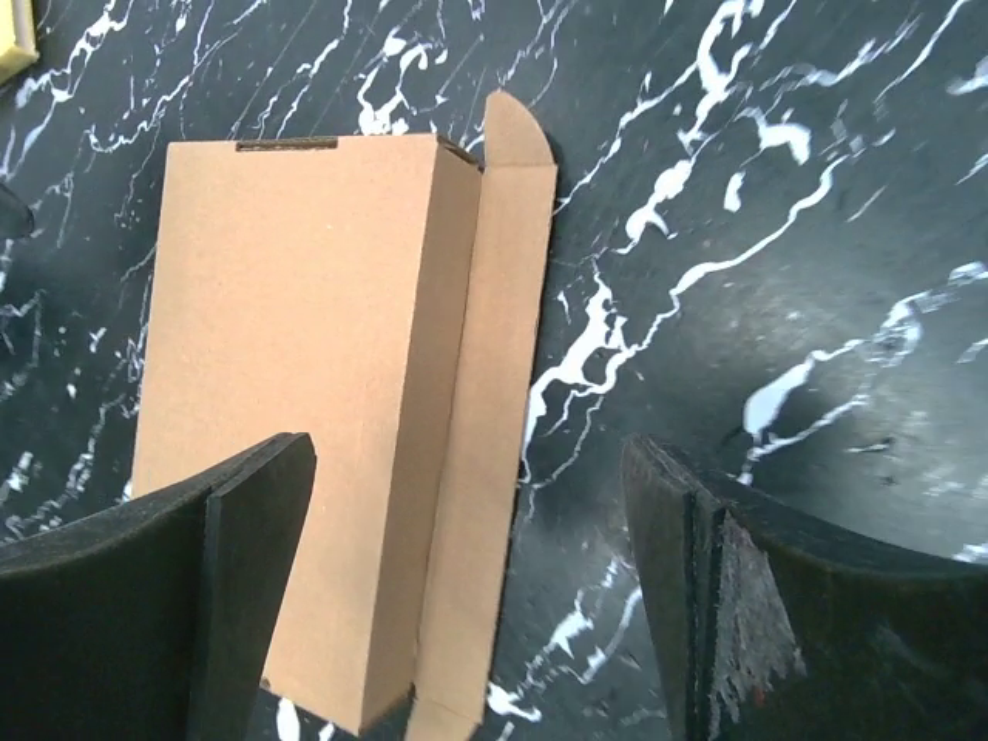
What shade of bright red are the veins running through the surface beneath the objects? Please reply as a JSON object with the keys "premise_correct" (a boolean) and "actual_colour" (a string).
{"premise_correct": false, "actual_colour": "white"}
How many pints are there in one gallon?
Eight pints.
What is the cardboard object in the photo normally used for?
It is normally used for packaging, storing or transporting items.
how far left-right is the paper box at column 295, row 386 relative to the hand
left: 6.2 centimetres
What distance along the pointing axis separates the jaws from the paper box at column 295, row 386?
5.4 centimetres
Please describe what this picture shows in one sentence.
The picture shows a plain brown cardboard box with an open flap along its right side, lying on a dark marble-patterned surface with white veins, with two dark gripper fingers in the foreground and part of a yellow object in the top left corner.
